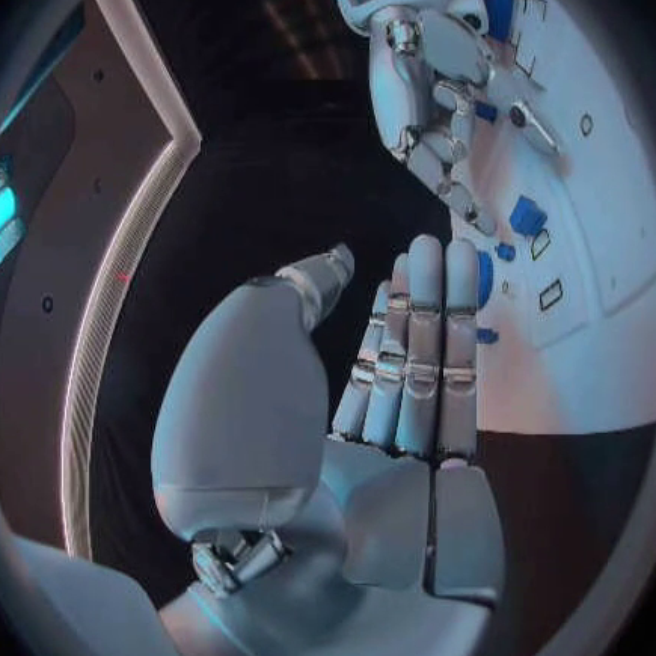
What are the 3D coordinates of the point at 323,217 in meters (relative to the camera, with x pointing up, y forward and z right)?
(0.379, 0.823, -0.019)

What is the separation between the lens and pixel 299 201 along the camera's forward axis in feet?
2.849

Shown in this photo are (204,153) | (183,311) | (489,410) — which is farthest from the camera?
(204,153)

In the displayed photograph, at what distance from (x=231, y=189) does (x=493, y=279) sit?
1236 millimetres

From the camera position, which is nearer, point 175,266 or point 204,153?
point 175,266

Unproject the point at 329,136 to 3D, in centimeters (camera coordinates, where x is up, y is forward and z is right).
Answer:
(89.6, 98.4, 1.4)

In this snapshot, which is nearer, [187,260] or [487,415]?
[487,415]

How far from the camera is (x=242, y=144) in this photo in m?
1.114

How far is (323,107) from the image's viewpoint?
1.081 metres

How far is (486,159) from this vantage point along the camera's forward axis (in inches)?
6.72

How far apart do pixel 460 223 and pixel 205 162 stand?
1.650m

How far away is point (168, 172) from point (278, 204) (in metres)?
1.119

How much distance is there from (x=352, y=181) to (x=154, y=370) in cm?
118.2

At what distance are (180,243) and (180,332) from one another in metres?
0.460

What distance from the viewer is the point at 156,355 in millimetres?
758

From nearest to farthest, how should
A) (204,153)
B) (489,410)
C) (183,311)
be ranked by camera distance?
(489,410) → (183,311) → (204,153)

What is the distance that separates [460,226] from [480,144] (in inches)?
4.88

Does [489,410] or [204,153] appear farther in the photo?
[204,153]

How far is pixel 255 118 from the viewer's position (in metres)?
1.203

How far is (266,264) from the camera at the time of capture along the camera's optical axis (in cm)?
79.8

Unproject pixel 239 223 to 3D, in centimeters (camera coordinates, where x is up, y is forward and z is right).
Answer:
(40.7, 88.5, -43.5)

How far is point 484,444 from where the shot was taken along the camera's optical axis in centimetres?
17.1

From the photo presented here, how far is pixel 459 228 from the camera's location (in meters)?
0.292
